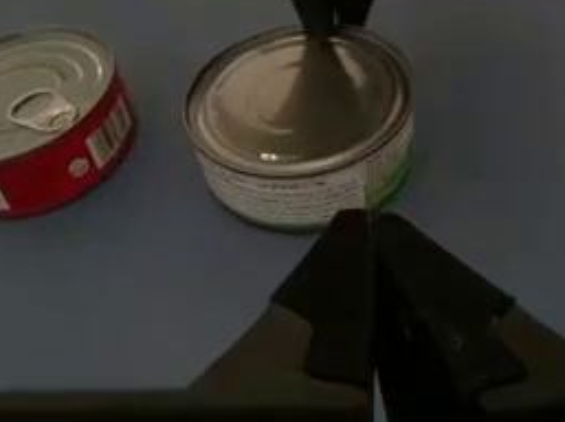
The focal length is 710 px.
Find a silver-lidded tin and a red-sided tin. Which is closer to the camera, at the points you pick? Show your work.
Silver-lidded tin: at (297, 113), depth ≈ 25.4 cm
Red-sided tin: at (18, 121), depth ≈ 28.2 cm
Compare the depths: 25.4 < 28.2
Closer to the camera: silver-lidded tin
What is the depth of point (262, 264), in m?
0.254
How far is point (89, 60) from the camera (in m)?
0.304
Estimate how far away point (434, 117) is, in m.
0.296
